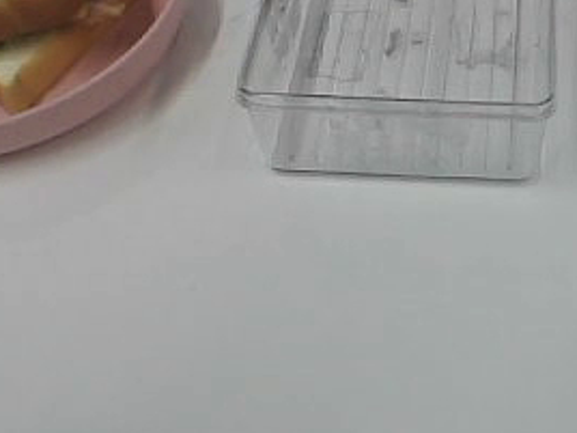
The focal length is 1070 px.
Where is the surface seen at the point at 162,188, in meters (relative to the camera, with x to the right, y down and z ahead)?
(-0.055, -0.012, 0.485)

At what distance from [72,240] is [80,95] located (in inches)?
2.60

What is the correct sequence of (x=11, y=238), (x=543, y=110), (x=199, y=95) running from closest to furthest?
(x=543, y=110)
(x=11, y=238)
(x=199, y=95)

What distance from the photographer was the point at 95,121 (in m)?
0.519

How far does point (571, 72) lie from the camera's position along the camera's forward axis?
0.507 m

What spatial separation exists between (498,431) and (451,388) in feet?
0.083

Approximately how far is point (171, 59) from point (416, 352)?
0.698 feet

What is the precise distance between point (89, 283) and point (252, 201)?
0.076 metres

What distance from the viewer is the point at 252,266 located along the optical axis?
0.449m

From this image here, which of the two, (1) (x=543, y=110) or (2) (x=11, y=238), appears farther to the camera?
(2) (x=11, y=238)

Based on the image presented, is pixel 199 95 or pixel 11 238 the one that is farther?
pixel 199 95

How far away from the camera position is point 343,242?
45.2cm

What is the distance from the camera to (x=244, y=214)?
0.469 metres

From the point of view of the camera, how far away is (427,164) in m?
0.463

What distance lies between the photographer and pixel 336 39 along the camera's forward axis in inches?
21.20

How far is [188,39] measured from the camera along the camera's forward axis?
551 millimetres

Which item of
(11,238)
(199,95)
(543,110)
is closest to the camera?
(543,110)

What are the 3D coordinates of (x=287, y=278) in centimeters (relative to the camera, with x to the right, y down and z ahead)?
(0.0, 2.6, 44.2)

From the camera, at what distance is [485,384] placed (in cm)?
39.7

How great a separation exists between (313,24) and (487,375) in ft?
0.740

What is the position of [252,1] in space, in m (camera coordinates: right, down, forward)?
(-0.018, -0.111, 0.567)
